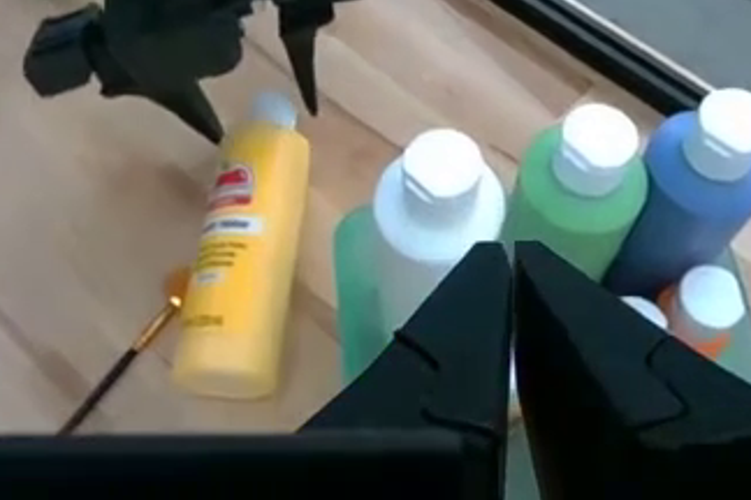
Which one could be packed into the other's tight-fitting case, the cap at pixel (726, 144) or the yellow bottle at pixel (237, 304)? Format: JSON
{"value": "the cap"}

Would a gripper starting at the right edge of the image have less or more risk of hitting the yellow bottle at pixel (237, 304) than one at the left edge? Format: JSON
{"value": "less"}

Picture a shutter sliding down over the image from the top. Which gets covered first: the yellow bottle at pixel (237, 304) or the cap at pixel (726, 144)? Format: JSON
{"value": "the cap"}

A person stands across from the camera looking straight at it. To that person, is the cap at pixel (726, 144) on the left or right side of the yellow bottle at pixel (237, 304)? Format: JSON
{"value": "left"}

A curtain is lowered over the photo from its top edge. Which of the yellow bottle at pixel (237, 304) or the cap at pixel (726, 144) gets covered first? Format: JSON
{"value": "the cap"}

